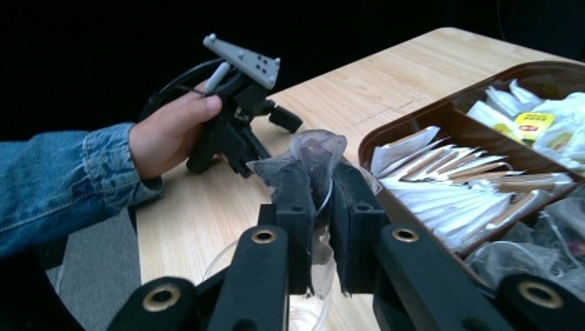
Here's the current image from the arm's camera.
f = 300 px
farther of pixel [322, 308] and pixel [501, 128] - pixel [501, 128]
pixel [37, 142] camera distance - 11 inches
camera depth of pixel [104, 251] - 49 inches
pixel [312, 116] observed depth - 17 inches
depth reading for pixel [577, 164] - 9 inches
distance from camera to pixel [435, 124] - 12 inches
